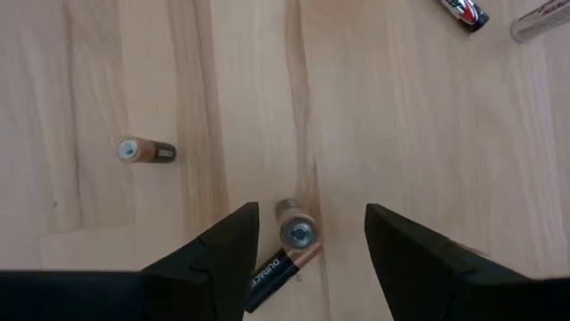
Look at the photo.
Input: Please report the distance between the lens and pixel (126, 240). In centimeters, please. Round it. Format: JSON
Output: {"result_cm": 14}
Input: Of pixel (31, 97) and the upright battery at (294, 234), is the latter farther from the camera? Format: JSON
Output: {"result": false}
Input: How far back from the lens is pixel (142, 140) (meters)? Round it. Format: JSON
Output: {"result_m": 0.11}
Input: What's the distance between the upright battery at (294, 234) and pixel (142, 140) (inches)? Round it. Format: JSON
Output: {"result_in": 3}
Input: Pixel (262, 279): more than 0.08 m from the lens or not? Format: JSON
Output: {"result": true}
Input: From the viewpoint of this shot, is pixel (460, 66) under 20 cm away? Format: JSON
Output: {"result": true}
